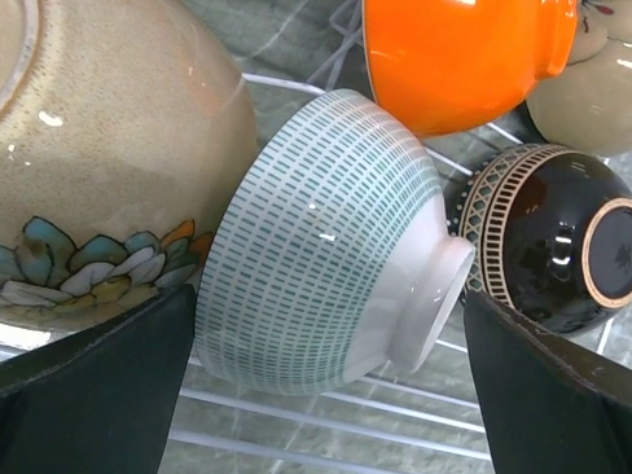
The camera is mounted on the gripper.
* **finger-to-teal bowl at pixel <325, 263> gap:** 0.8 inches.
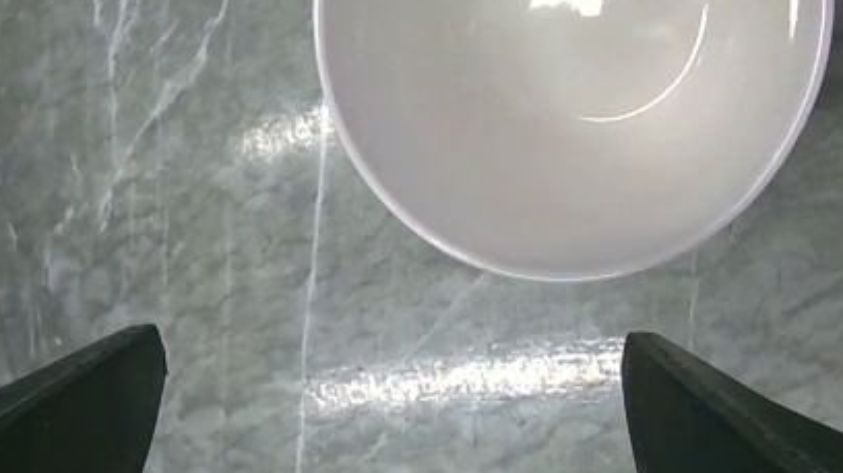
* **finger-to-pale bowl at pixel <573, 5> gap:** 4.8 inches.
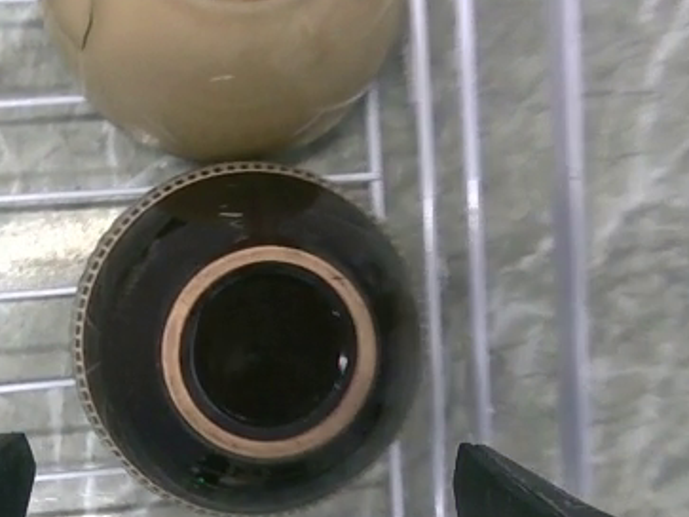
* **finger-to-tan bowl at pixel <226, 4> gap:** 4.3 inches.
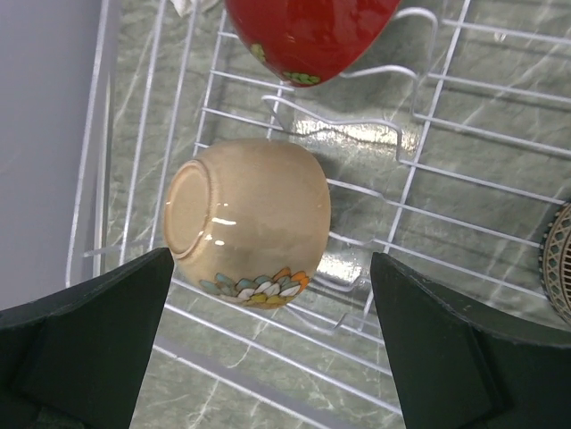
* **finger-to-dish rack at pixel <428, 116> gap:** 6.9 inches.
